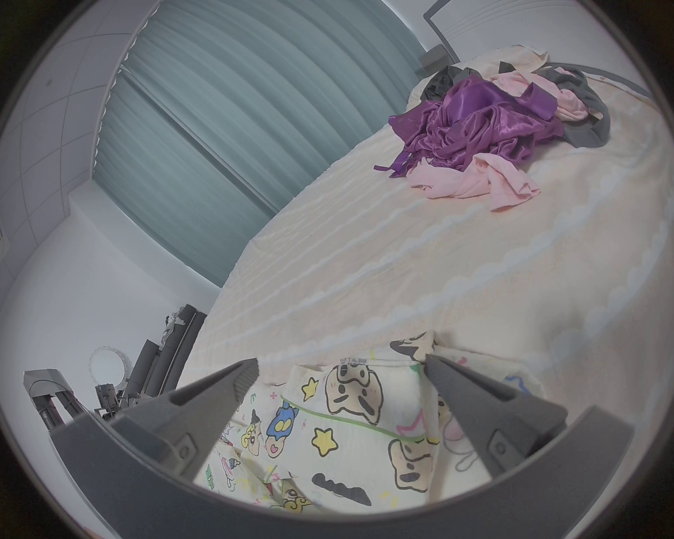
depth check: pixel (322, 409) beyond pixel (475, 241)?
Nope

Say the depth of pixel (179, 248).
Approximately 70.9 inches

From this vantage point, how far off is pixel (336, 358)?
Approximately 6.7 inches

Estimate depth: pixel (440, 271).
Approximately 6.0 inches

Estimate the true distance between pixel (336, 358) and pixel (440, 271).
Approximately 5.1 inches

Camera distance of pixel (348, 332)?
Approximately 7.2 inches

What distance is pixel (275, 432) from the camera at?
Approximately 5.3 inches

